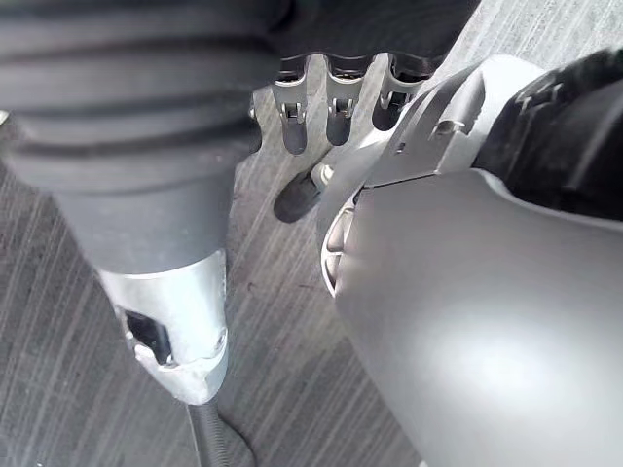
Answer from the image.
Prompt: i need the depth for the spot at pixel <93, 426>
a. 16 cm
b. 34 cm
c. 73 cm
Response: c.

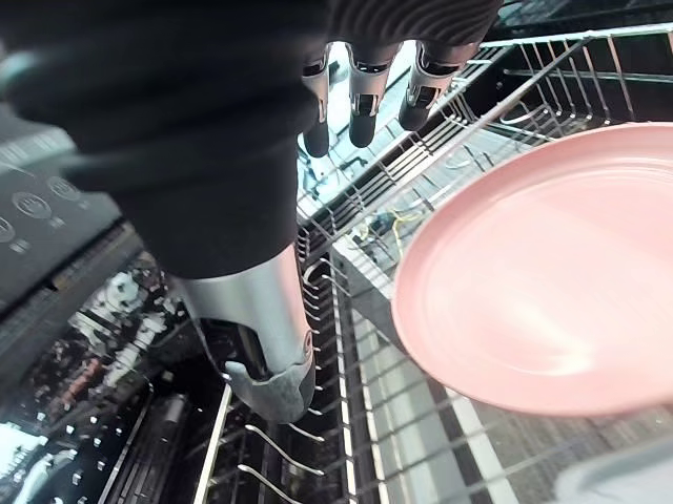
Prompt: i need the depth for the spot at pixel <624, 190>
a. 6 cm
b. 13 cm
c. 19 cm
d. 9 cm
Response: c.

